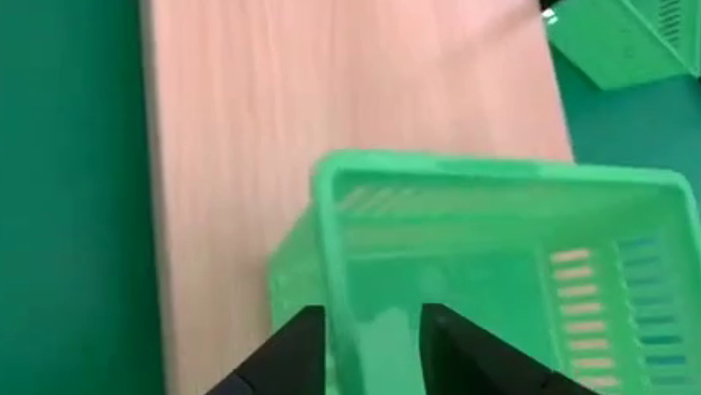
Comparing the spot at pixel 449,200 and the spot at pixel 505,358, the more distant object is the spot at pixel 449,200.
Comparing the spot at pixel 225,307 and the spot at pixel 61,90, the more distant object is the spot at pixel 61,90.
Comparing the spot at pixel 156,41 and the spot at pixel 647,286, the more distant object is the spot at pixel 647,286.
The z-distance from the camera to the spot at pixel 488,222 is 18 cm.
From the spot at pixel 647,286 to the spot at pixel 488,222 it is 6 cm.
